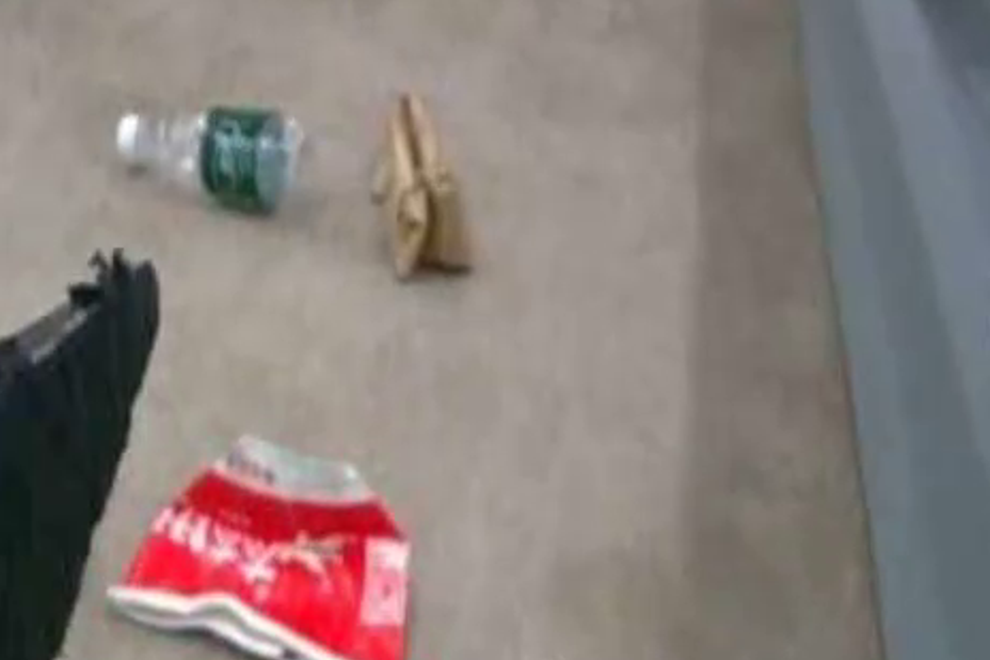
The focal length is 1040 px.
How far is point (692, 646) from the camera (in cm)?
61.5
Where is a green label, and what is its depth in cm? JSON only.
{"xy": [237, 131], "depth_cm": 87.3}
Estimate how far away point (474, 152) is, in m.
1.03
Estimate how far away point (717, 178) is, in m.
1.05
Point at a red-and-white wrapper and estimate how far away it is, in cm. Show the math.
Position in the image: (280, 558)
Edge pixels: (160, 512), (406, 604)
Apparent size = sqrt((406 - 160)**2 + (604 - 512)**2) = 263 px
Actual size ~ 15.4 cm
Distance = focal length * actual size / apparent size = 1040 * 15.4 / 263 = 60.9 cm
